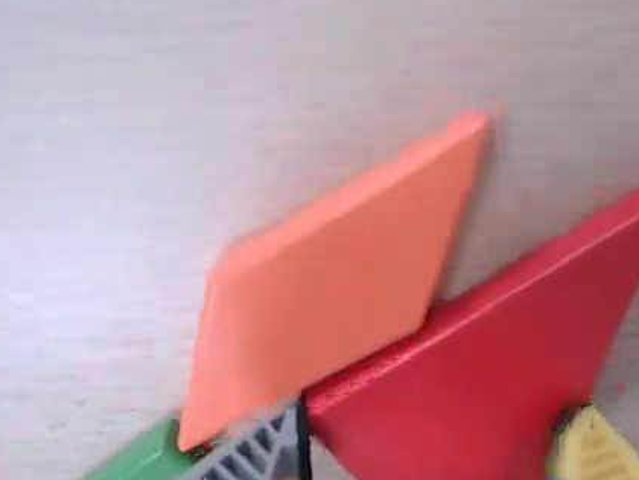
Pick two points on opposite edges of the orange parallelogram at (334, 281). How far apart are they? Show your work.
Real size ≈ 2.5 cm
Endpoints: (296, 213), (374, 351)
Size in the image = √((374 - 296)² + (351 - 213)²) = 159 px
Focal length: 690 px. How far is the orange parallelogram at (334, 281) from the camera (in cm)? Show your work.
Depth = focal length · real size / size in the image = 690 · 2.5 / 159 = 10.8 cm
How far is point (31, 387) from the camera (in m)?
0.122
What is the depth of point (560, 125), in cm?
9.7
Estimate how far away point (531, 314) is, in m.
0.109
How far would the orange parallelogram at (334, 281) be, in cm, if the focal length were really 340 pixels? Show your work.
Depth = focal length · real size / size in the image = 340 · 2.5 / 159 = 5.3 cm
